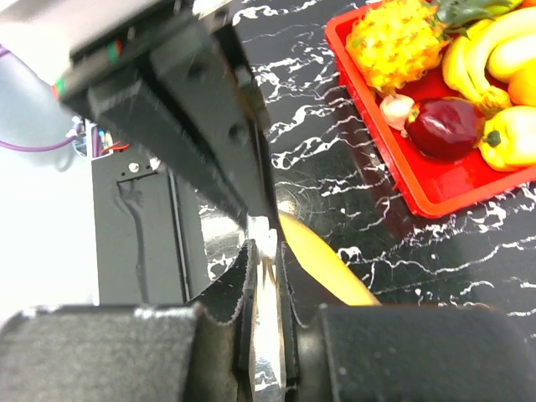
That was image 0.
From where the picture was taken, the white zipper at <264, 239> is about 14.3 cm away.
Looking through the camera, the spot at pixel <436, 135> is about 38.4 cm away.
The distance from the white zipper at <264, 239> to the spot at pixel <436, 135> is 32.7 cm.
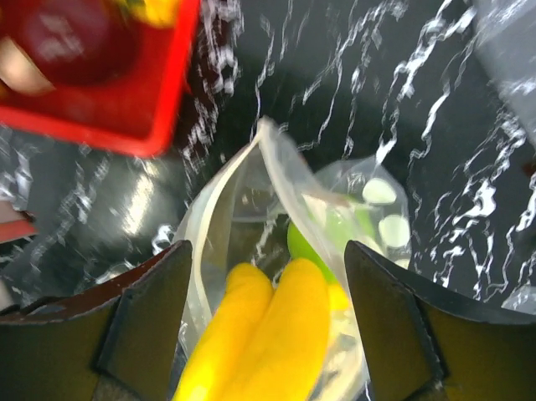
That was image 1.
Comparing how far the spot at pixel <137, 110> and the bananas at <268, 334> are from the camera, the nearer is the bananas at <268, 334>.
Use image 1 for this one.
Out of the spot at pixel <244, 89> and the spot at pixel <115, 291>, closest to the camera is the spot at pixel <115, 291>.
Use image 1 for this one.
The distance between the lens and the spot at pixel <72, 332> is 6.0 cm.
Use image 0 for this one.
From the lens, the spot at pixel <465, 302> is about 39.3 cm away.
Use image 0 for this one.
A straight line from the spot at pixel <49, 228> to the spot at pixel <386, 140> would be 49.7 cm long.
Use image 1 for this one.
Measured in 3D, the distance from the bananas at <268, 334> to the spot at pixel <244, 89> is 24.9 cm.
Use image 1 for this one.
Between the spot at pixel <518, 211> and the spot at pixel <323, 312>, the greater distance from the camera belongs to the spot at pixel <518, 211>.
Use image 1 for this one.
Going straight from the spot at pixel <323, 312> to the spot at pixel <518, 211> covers 29.9 cm.
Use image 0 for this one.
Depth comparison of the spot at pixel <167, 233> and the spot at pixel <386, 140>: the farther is the spot at pixel <167, 233>.
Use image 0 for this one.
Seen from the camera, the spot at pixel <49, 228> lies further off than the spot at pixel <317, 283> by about 39.9 cm.
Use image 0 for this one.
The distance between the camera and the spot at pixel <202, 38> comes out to 10.8 cm.
